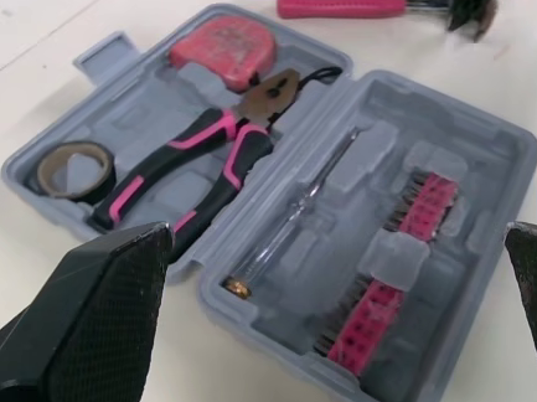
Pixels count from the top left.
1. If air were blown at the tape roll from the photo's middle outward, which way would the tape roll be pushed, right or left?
Left.
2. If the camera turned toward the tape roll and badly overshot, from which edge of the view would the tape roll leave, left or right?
Right.
